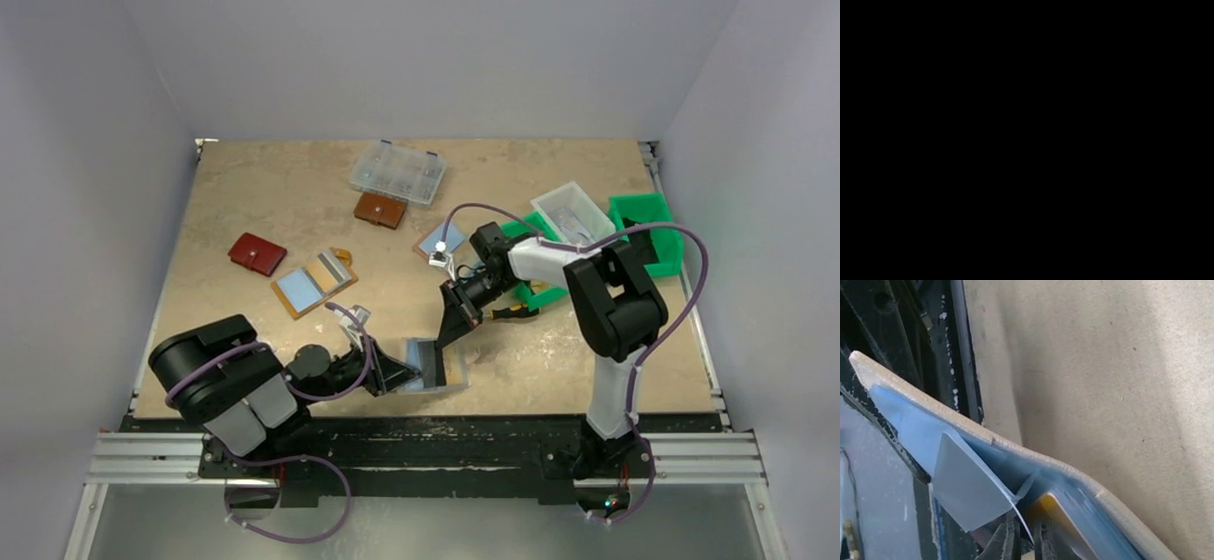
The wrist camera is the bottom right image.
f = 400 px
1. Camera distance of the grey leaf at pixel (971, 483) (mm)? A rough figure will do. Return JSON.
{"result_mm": 155}
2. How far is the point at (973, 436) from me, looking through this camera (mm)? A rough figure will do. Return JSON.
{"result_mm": 143}
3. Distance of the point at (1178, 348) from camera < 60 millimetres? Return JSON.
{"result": false}
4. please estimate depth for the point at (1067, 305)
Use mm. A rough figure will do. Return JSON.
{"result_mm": 215}
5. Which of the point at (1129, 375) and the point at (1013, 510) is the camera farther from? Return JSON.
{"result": "point at (1129, 375)"}
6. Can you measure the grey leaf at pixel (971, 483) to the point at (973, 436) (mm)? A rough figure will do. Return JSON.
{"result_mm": 23}
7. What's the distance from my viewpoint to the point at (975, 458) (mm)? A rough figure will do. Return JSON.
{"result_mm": 145}
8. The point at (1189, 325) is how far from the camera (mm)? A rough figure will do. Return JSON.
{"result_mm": 154}
